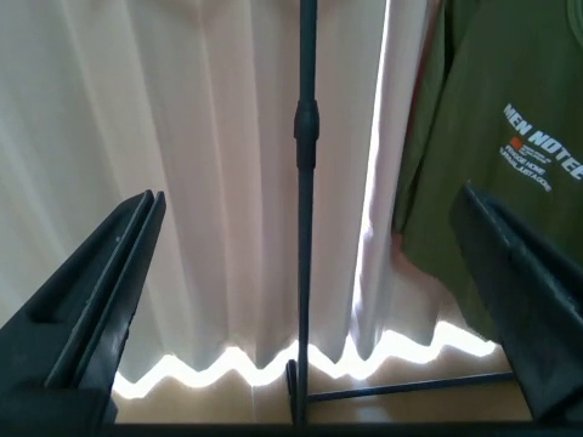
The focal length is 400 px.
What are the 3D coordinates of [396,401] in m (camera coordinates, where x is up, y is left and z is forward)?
(-0.484, -0.277, 1.056)

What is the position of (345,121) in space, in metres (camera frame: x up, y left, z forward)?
(0.158, -0.087, 0.652)

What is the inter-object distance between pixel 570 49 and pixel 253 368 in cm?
97.9

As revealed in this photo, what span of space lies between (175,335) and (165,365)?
175 millimetres

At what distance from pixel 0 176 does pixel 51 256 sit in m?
0.196

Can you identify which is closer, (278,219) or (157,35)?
(157,35)

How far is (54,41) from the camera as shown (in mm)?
533

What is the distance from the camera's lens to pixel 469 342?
1112 millimetres

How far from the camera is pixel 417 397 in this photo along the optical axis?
1.063 metres

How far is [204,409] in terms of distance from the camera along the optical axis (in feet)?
3.455

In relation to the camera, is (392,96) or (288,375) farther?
(288,375)

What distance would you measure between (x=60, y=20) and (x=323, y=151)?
428 millimetres

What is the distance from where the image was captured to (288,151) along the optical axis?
2.298 feet

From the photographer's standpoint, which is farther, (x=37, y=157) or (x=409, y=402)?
(x=409, y=402)

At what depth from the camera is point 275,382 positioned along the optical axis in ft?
3.613

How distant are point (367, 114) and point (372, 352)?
2.271ft

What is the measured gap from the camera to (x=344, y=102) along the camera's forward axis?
0.631m

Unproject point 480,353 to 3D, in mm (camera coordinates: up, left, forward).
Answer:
(-384, -534, 1137)

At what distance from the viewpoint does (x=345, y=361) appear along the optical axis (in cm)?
109.1

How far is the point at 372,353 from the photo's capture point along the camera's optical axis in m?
1.084

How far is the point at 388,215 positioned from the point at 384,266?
0.149m
